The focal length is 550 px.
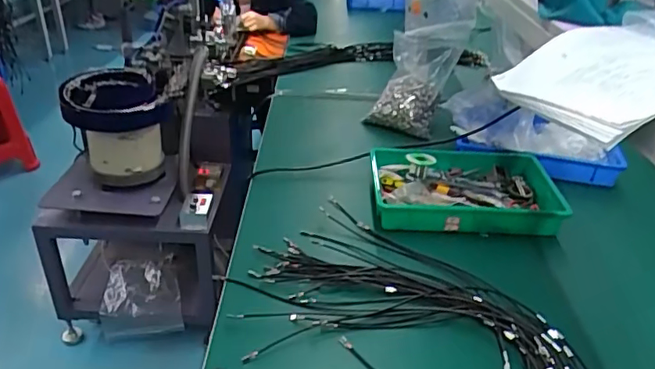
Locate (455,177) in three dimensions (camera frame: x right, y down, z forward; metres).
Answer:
(0.266, -0.015, 1.154)

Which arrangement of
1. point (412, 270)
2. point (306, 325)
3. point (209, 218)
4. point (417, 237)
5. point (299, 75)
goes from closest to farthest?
point (306, 325) < point (412, 270) < point (417, 237) < point (209, 218) < point (299, 75)

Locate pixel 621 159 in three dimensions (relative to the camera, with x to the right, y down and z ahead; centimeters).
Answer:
(60.8, -5.2, 114.4)

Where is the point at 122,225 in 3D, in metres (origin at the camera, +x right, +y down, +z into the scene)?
(-0.555, 0.111, 1.499)

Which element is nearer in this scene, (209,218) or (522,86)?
(522,86)

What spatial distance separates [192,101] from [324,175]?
0.735m

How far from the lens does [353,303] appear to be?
0.870 m

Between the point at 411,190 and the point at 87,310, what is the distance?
1074 millimetres

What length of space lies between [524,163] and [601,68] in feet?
2.294

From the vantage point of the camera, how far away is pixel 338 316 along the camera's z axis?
839mm

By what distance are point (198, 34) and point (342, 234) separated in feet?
3.159

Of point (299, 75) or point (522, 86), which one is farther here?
point (299, 75)

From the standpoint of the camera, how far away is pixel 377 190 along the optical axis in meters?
1.038

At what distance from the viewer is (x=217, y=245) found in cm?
190.1

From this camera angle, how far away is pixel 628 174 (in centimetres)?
116.4

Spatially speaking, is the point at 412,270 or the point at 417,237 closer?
the point at 412,270

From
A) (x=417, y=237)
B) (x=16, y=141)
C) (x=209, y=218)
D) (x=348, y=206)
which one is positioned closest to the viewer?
(x=417, y=237)

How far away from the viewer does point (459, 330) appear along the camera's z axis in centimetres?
82.1

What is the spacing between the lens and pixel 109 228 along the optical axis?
1524mm

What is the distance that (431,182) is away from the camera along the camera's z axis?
3.693 ft

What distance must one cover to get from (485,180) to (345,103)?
0.522 m

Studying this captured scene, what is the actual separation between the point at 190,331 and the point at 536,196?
1055 mm

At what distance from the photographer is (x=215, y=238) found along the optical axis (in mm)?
1924
